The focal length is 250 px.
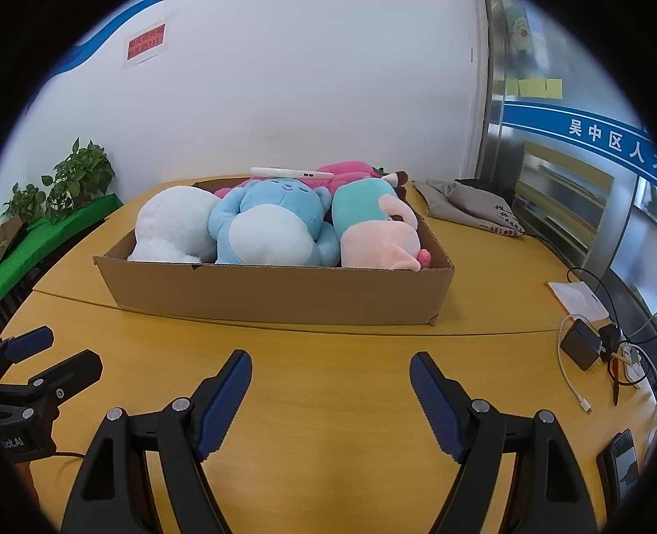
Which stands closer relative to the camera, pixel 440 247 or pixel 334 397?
pixel 334 397

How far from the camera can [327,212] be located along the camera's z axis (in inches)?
13.67

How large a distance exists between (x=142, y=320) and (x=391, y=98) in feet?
3.186

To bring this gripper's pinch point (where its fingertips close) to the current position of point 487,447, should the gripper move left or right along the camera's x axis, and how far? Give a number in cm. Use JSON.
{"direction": "right", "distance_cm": 4.4}

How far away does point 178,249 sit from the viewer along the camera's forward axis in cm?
27.8

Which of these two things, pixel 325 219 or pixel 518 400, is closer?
pixel 518 400

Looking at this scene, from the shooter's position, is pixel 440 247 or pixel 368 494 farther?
pixel 440 247

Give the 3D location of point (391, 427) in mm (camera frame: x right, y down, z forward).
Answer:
(52, 122, 187)

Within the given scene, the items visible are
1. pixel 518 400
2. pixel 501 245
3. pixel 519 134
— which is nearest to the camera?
pixel 518 400

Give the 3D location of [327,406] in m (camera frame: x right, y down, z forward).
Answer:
(-0.002, 0.107, 0.203)

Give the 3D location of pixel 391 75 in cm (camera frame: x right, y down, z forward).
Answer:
(21.8, -74.9, 65.3)

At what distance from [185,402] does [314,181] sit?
403mm

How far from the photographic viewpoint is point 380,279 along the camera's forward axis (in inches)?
9.46

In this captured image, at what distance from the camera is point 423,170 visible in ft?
2.884

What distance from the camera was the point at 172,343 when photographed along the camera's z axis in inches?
9.52

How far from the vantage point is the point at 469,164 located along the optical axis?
841 millimetres

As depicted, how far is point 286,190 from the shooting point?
0.297m

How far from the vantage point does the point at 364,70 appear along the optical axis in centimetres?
64.8

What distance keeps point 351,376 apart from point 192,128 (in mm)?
1062

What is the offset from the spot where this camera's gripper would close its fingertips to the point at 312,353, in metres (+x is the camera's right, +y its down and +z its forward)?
(-0.019, 0.033, 0.121)

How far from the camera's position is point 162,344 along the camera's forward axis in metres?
0.238

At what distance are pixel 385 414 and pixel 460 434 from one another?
0.499ft

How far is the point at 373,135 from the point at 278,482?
38.78 inches

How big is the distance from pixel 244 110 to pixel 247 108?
16 mm

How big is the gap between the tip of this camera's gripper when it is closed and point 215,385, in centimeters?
6.5

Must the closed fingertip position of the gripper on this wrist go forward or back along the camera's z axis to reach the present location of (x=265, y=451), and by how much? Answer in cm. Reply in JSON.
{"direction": "forward", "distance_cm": 3.5}

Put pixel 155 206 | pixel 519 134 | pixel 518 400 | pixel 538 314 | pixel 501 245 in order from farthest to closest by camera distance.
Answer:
pixel 519 134 > pixel 501 245 > pixel 538 314 > pixel 155 206 > pixel 518 400
